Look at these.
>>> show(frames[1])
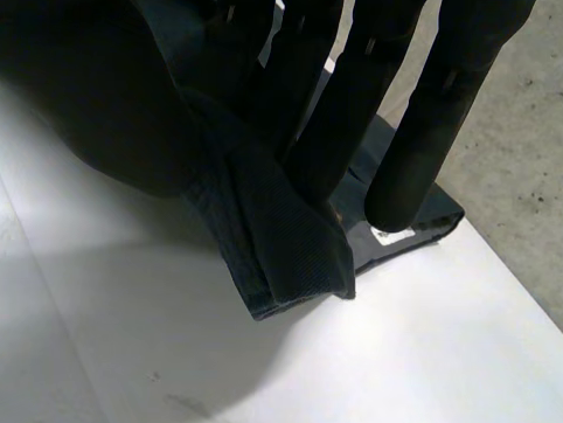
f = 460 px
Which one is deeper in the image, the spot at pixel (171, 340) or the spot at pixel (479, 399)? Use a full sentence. Checking the spot at pixel (479, 399) against the spot at pixel (171, 340), the farther from the camera turns out to be the spot at pixel (479, 399).
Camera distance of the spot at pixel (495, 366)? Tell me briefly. The depth of the spot at pixel (495, 366) is 34.7 centimetres.
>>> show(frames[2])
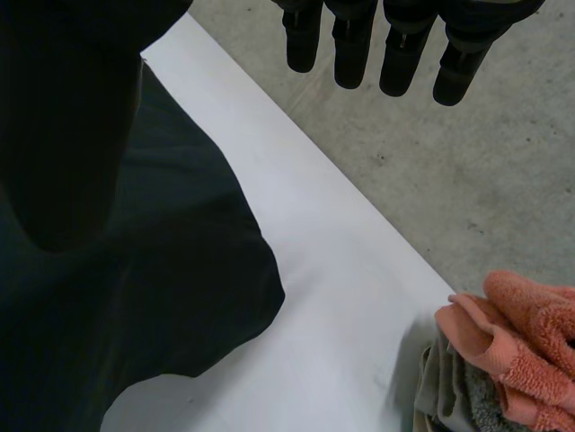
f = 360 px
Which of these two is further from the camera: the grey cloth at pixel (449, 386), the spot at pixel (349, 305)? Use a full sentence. In this photo, of the grey cloth at pixel (449, 386) and the spot at pixel (349, 305), the more distant one is the spot at pixel (349, 305).
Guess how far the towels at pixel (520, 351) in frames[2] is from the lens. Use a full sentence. The camera is separated from the towels at pixel (520, 351) in frames[2] by 21.9 centimetres.
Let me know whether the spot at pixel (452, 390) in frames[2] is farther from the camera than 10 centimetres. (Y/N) Y
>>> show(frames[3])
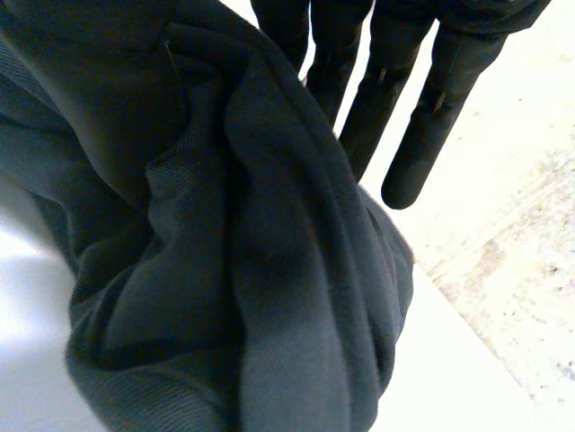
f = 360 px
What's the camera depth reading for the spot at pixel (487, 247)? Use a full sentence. The camera is separated from the spot at pixel (487, 247) by 57.7 centimetres.
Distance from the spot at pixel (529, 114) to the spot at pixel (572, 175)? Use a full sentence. Measured point to point, the spot at pixel (572, 175) and the spot at pixel (529, 114) are 12.2 centimetres apart.
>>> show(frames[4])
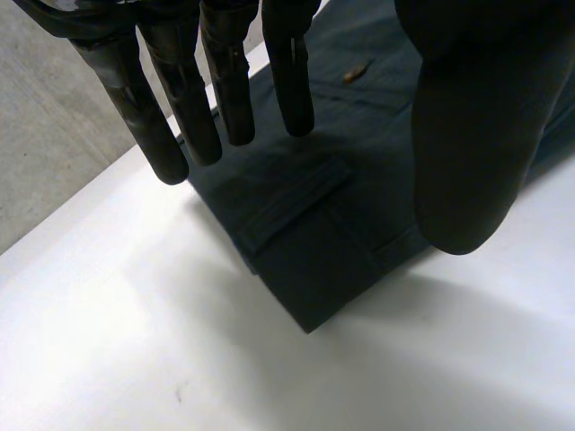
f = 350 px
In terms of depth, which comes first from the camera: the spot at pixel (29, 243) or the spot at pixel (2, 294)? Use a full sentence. Weighing the spot at pixel (29, 243) against the spot at pixel (2, 294) for camera distance, the nearer is the spot at pixel (2, 294).
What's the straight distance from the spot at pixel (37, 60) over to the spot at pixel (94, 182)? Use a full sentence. The vector from the spot at pixel (37, 60) to the spot at pixel (94, 182) has a length of 19.0 centimetres.
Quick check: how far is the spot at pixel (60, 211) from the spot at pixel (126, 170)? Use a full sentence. Taking depth into account, the spot at pixel (60, 211) and the spot at pixel (126, 170) are 12.9 centimetres apart.
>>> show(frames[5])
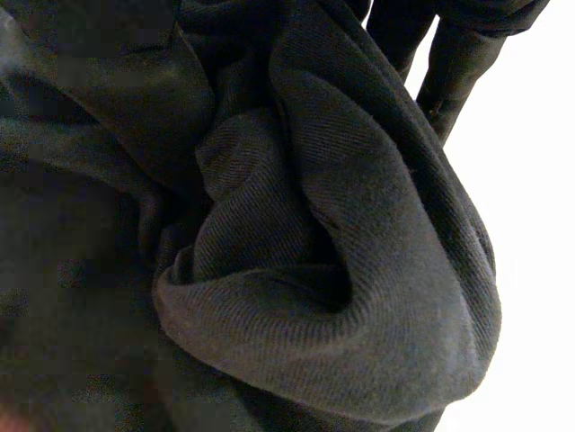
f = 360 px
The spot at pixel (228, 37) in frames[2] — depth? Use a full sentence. Looking through the camera, the spot at pixel (228, 37) in frames[2] is about 77.8 centimetres away.
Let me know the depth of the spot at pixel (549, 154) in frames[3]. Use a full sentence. Measured from the camera, the spot at pixel (549, 154) in frames[3] is 55.4 centimetres away.
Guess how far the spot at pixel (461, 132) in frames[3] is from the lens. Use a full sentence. Relative to the camera, the spot at pixel (461, 132) in frames[3] sits at a depth of 64.3 centimetres.
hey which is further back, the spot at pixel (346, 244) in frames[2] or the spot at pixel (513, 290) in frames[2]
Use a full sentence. Between the spot at pixel (346, 244) in frames[2] and the spot at pixel (513, 290) in frames[2], the greater distance from the camera belongs to the spot at pixel (346, 244) in frames[2].
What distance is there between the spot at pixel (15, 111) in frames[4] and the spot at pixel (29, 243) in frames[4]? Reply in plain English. Straight-line distance, the spot at pixel (15, 111) in frames[4] to the spot at pixel (29, 243) in frames[4]: 19.5 centimetres.
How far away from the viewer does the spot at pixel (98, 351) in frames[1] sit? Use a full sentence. From the look of it, the spot at pixel (98, 351) in frames[1] is 14.7 centimetres from the camera.
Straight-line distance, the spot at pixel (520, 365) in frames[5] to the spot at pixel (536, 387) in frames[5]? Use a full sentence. The spot at pixel (520, 365) in frames[5] and the spot at pixel (536, 387) in frames[5] are 2.8 centimetres apart.
